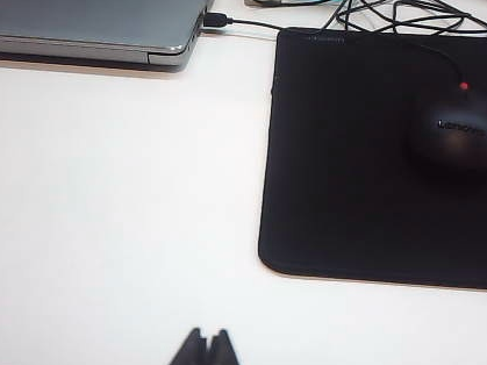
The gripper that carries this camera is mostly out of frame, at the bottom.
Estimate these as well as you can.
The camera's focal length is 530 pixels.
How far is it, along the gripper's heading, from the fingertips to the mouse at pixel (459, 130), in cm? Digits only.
21.4
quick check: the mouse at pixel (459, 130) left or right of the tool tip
right
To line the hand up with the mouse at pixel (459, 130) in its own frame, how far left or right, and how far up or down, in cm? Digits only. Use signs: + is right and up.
12.3, -7.5
